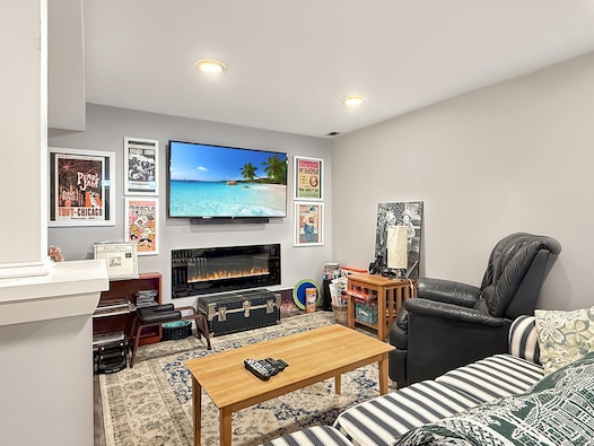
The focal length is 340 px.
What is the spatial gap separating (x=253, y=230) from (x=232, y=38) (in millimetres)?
2537

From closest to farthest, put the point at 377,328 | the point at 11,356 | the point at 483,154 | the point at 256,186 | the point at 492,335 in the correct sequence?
the point at 11,356 → the point at 492,335 → the point at 483,154 → the point at 377,328 → the point at 256,186

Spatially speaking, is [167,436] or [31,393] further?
[167,436]

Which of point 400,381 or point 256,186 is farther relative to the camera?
point 256,186

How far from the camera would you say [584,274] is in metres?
2.31

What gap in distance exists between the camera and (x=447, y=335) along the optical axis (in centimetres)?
220

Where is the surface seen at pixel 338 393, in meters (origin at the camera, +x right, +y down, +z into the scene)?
(0.30, 1.22, 2.46)

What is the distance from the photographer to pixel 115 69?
100 inches

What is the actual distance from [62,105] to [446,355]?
10.9 feet

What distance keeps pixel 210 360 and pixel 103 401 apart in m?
1.03

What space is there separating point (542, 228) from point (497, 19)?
1.59 metres

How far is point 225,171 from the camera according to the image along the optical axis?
3.98 meters

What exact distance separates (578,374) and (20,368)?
1.32m

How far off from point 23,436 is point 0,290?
396 millimetres

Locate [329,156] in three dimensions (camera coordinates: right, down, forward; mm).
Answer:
(476, -974, 4836)

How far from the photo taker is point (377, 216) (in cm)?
405

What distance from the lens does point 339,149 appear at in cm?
471

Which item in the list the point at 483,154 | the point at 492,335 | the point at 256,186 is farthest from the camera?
the point at 256,186

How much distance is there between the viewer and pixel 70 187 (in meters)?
3.25

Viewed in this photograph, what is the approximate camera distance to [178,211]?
3725 mm

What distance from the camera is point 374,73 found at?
2582 mm

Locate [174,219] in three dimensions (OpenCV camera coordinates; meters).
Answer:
(-1.34, -0.04, 3.77)

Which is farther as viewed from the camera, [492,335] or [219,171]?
[219,171]
